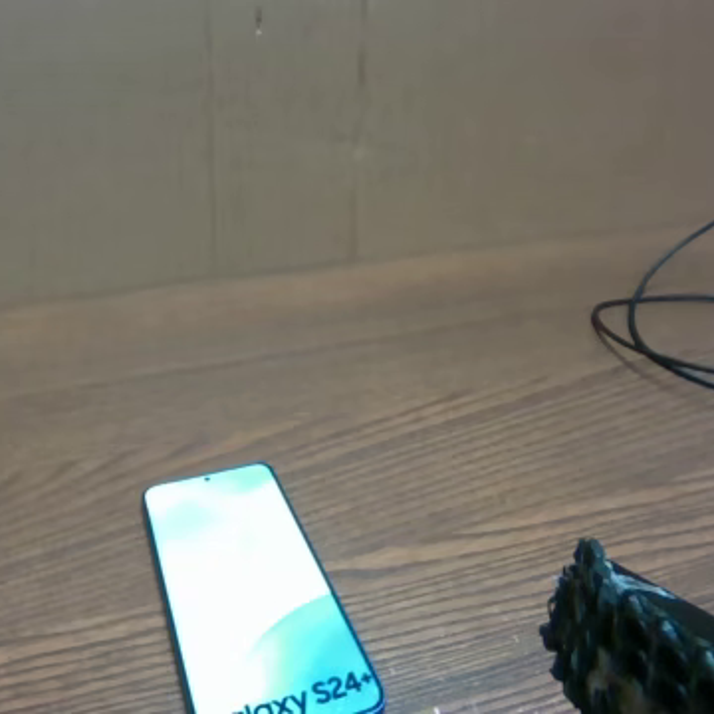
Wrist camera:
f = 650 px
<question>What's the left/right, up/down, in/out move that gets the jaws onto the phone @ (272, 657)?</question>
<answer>0.4cm right, 15.6cm down, 11.4cm forward</answer>
